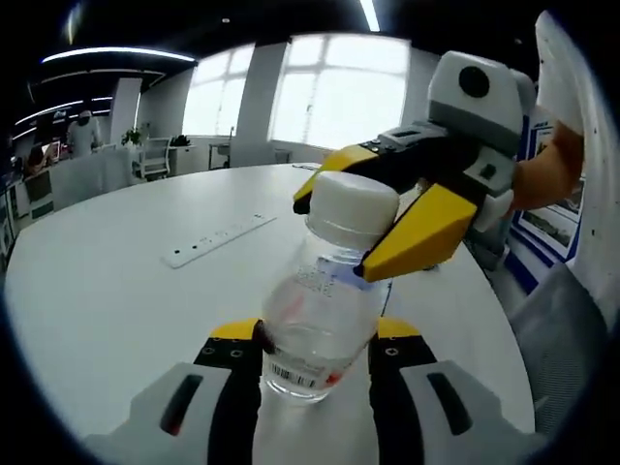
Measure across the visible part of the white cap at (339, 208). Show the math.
Actual size ≈ 2.9 cm
Endpoints: (310, 200), (391, 222)
Size in the image = √((391 − 310)² + (222 − 200)²) = 84 px
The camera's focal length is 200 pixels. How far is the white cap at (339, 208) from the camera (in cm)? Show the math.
Distance = focal length × actual size ÷ size in the image = 200 × 2.9 ÷ 84 = 6.9 cm
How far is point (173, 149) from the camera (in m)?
2.342
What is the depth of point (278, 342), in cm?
8.2
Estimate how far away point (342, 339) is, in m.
0.075
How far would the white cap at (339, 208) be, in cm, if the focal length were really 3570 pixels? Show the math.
Distance = focal length × actual size ÷ size in the image = 3570 × 2.9 ÷ 84 = 123.2 cm
